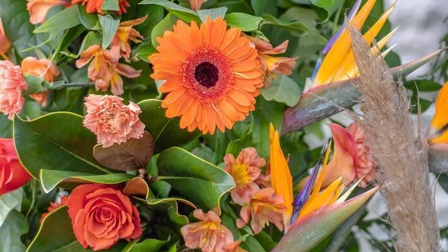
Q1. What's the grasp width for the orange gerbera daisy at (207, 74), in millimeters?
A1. Probably around 98 mm.

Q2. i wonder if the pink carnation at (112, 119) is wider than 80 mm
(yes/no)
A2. no

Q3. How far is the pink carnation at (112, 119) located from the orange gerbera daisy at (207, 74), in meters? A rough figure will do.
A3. approx 0.09 m

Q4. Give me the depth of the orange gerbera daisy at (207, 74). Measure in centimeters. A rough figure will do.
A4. About 89 cm from the camera.

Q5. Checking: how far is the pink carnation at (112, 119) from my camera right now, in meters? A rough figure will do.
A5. Estimated at 0.86 m.

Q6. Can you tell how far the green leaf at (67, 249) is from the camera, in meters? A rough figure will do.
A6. About 0.90 m from the camera.

